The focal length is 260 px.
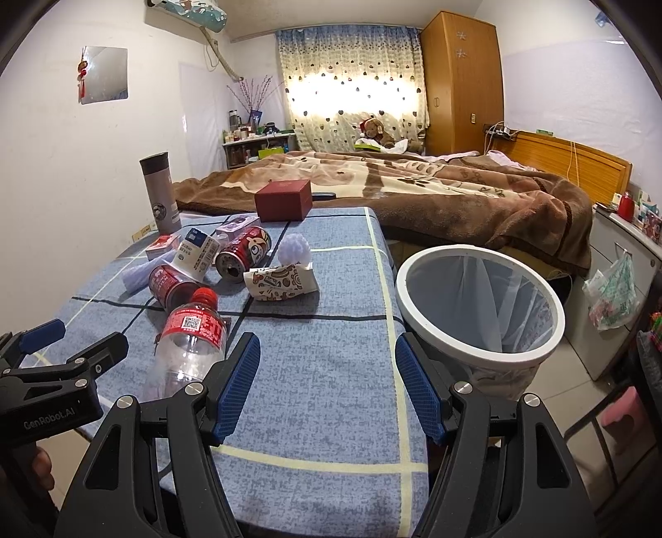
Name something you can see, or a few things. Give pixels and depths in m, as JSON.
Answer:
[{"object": "bin", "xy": [480, 298], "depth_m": 0.371}]

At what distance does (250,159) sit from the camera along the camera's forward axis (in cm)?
236.9

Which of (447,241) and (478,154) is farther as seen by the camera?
(478,154)

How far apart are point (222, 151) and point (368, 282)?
2.517 meters

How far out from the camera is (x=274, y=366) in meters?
0.213

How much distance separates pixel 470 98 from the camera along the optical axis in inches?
58.75

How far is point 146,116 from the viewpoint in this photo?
1.132 m

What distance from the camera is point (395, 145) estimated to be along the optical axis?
229.4 cm

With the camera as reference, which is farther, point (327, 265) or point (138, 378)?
point (327, 265)

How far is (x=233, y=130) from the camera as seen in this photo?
2299mm

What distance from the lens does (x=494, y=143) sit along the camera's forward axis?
1583mm

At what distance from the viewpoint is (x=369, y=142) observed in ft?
7.765

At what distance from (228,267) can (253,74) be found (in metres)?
2.918

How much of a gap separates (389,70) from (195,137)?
2069 mm

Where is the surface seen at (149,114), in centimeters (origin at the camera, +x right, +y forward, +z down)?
(-117.4, 115.3, -107.1)

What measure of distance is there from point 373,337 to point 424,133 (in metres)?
2.804

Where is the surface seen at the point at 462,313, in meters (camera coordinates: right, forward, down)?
(0.237, 0.389, 0.066)

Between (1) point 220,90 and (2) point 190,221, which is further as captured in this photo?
(1) point 220,90
